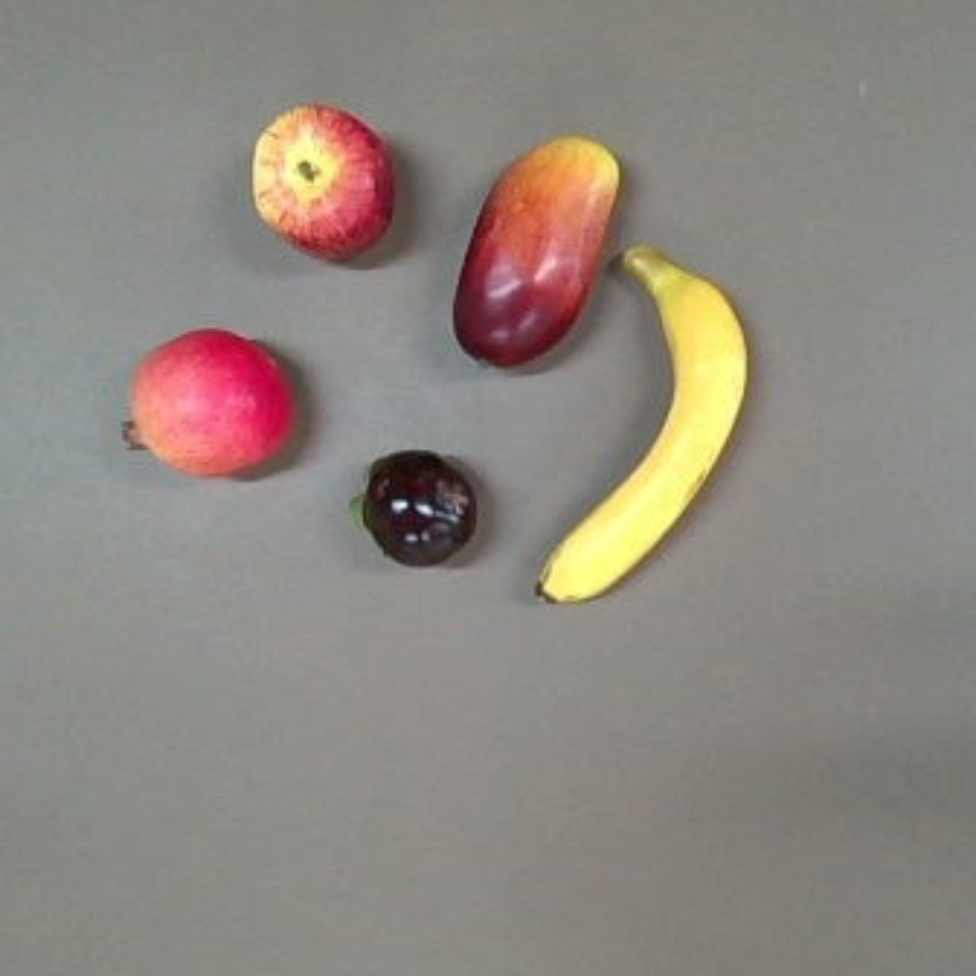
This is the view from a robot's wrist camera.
Query: how long is the red-and-yellow mango-like fruit at (x=535, y=251) actually, not in the image
I need it in centimeters.
Result: roughly 12.0 cm
Query: Does the apple measure wider than 3 cm across? Yes or no?
Result: yes
Query: Quick check: width of the red-and-yellow mango-like fruit at (x=535, y=251)? I need it in centimeters.
Result: roughly 6.5 cm
Query: will need to grip the small dark round fruit at (x=419, y=503), how wide is it
I need it in centimeters.
Result: roughly 6.0 cm
Query: How wide does the hand have to open to take the plain pink-red round fruit at (x=207, y=405)? I need it in centimeters.
Result: roughly 7.9 cm
